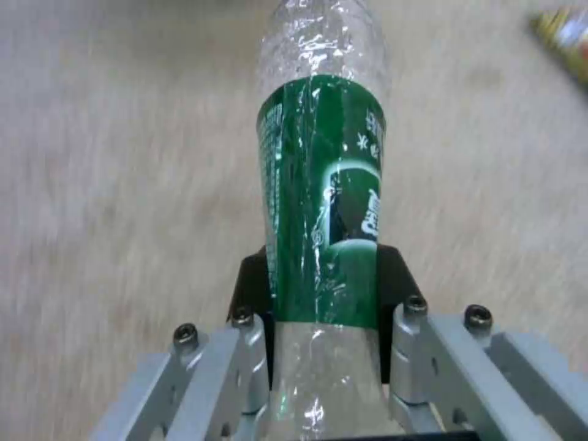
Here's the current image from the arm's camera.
<question>Which one is closer to the lens, the spot at pixel (517, 27) or the spot at pixel (538, 110), in this image?</question>
<answer>spot at pixel (538, 110)</answer>
<question>Determine the additional camera distance of the spot at pixel (540, 31) over the spot at pixel (327, 237). I need it in cm.</question>
<answer>26.0</answer>
<question>How far are the spot at pixel (538, 110) and the spot at pixel (517, 27) from each other, in cm?</question>
<answer>10.8</answer>
<question>Please report the distance between the lens and the spot at pixel (56, 71). I need it in cm.</question>
<answer>24.3</answer>
<question>How much distance separates the camera from the spot at pixel (393, 169), in cm?</question>
<answer>24.6</answer>
<question>How far from the camera would you say the spot at pixel (514, 103) is, in cm?</question>
<answer>29.9</answer>
